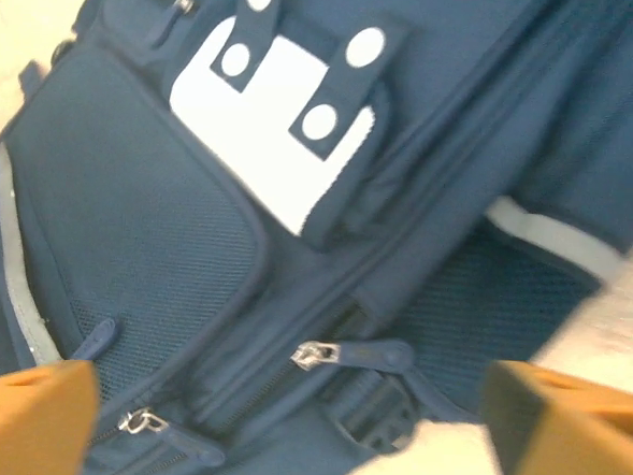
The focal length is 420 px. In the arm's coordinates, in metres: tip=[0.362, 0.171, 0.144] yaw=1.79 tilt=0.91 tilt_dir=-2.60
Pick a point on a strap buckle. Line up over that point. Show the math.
Strap buckle: at (370, 414)
Where the gripper would land: (373, 387)
Error right in the image ~ -0.002 m
Error up in the image ~ -0.010 m
Image right, in the arm's axes = (cos(yaw), sin(yaw)) = (cos(1.79), sin(1.79)) = (-0.217, 0.976)
Image up, in the arm's axes = (-sin(yaw), cos(yaw)) = (-0.976, -0.217)
Move = error right * image right + error up * image up = -0.002 * (-0.217, 0.976) + (-0.010) * (-0.976, -0.217) = (0.010, 0.000) m
New position = tip + move = (0.362, 0.171) + (0.010, 0.000) = (0.372, 0.171) m
Distance to move = sqrt(0.010**2 + 0.000**2) = 0.010 m
Lined up already (within 0.02 m)? 0.010 < 0.02, so yes
